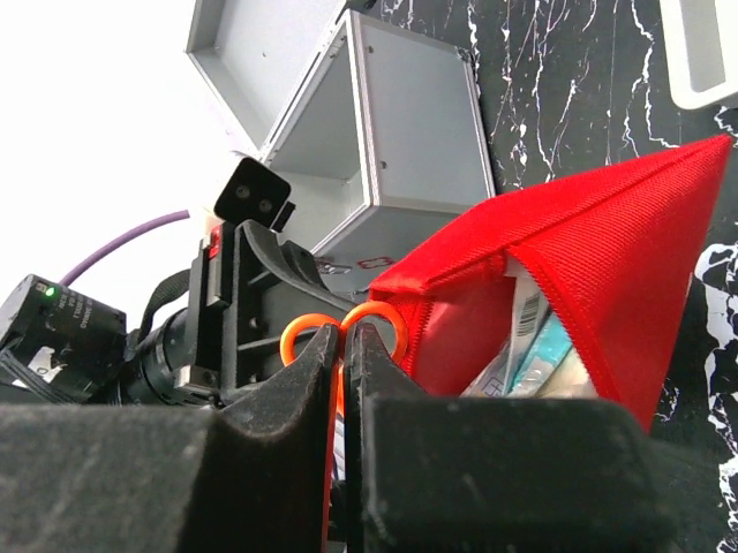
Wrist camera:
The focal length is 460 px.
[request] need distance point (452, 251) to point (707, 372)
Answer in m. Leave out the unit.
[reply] 0.173
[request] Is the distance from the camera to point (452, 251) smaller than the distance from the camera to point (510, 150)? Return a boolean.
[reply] True
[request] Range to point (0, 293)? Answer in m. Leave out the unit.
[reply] 0.568
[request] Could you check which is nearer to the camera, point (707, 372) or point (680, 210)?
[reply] point (680, 210)
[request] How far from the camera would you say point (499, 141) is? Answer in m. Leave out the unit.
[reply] 0.357
